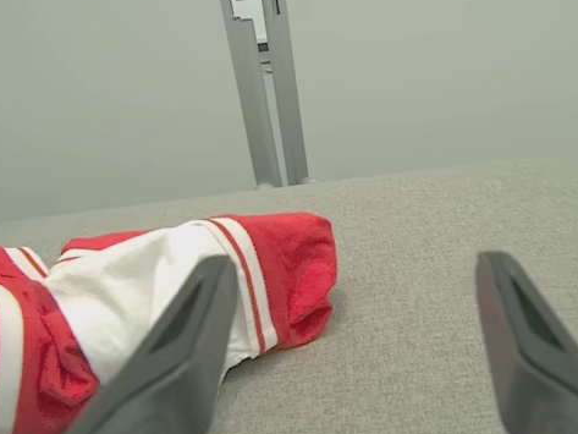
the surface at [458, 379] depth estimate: 29.1cm.
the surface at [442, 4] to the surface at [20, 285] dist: 64.6cm.
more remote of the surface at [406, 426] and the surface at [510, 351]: The surface at [406, 426].
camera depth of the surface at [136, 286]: 28.4cm.
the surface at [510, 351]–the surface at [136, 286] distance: 22.3cm.
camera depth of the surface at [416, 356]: 30.9cm.
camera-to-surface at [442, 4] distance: 75.5cm.
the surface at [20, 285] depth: 27.7cm.
